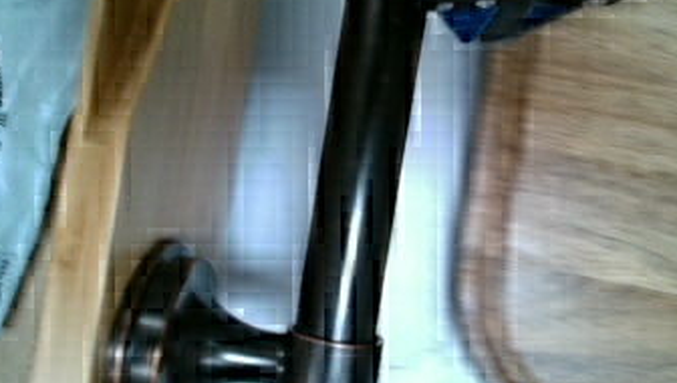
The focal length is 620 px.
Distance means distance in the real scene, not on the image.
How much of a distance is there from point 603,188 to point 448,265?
2.49 inches

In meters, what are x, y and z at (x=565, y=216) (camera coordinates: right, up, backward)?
(0.083, -0.009, -0.225)

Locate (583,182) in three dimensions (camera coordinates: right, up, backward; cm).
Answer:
(8.9, 0.3, -22.5)

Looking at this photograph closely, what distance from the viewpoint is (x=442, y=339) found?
9.39 inches

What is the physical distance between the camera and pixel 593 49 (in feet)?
0.739

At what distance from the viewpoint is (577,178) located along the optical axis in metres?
0.225

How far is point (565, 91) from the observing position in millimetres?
226

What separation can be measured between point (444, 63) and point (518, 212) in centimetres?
6.4

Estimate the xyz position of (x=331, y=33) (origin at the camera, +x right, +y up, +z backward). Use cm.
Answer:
(-0.3, 6.2, -24.3)

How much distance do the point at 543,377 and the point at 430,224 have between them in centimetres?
6.9

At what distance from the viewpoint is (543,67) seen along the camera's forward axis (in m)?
0.227

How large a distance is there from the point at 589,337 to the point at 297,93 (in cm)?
14.2

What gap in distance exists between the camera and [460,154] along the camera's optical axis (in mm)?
239

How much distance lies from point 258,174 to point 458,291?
3.51 inches

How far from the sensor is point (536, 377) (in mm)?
226

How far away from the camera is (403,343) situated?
0.240 metres

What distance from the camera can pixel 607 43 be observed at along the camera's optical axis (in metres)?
0.225

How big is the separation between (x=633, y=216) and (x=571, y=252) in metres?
0.026
